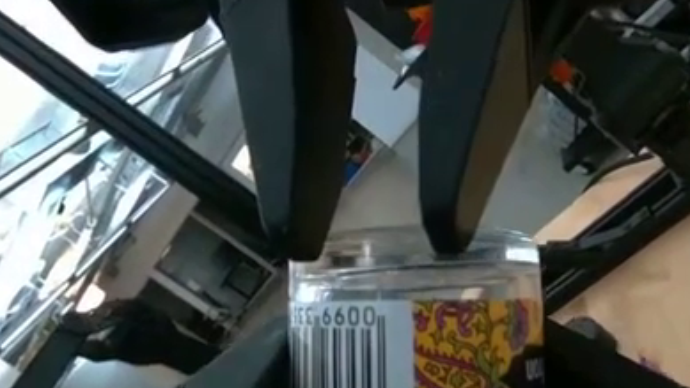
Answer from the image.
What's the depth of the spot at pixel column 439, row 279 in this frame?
81mm
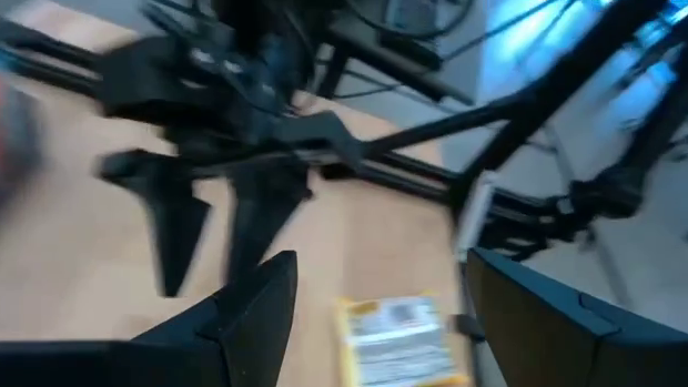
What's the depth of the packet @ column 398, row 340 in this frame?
416mm
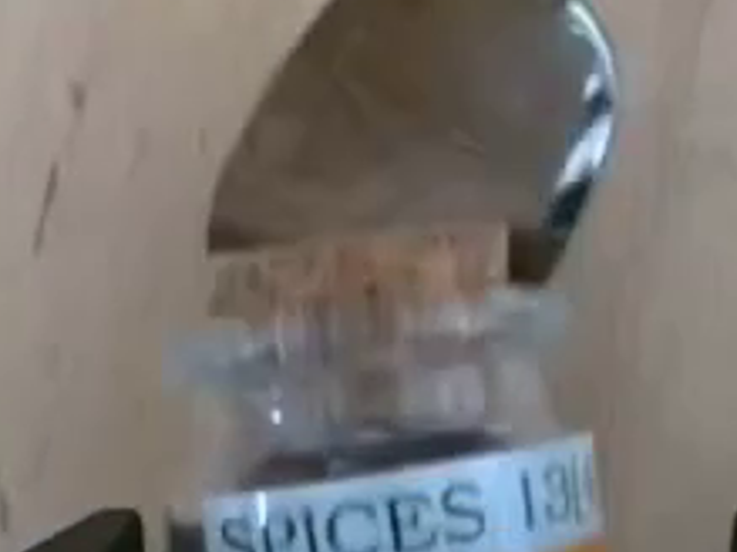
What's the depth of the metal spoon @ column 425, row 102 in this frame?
112mm
